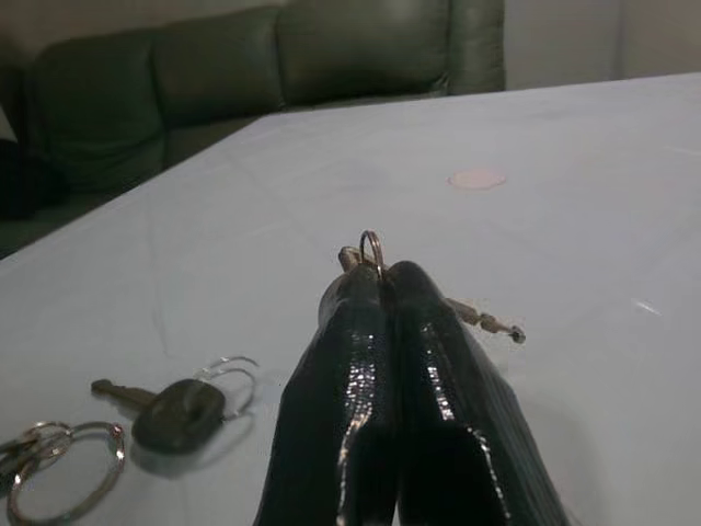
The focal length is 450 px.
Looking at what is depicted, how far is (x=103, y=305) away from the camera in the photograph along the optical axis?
27.9 centimetres

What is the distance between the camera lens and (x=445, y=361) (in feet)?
0.209

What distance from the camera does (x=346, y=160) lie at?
49.2 cm

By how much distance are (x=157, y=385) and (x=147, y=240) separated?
0.198m

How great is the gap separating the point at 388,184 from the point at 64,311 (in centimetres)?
26.5

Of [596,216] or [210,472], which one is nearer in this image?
[210,472]

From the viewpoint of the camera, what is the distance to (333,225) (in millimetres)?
336

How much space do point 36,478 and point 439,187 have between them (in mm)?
317

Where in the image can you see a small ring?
(375, 246)

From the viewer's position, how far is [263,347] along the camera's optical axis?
216 mm

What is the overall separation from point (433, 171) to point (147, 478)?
0.334 m

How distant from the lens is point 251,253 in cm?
31.3

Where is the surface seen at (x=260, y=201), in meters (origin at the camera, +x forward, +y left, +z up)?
(0.412, 0.083, 0.052)

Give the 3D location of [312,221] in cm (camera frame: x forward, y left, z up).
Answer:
(34.9, 2.9, 2.8)

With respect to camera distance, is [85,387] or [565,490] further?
[85,387]

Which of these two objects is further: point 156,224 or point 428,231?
point 156,224

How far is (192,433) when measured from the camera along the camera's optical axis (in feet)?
0.561

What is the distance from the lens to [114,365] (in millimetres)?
222
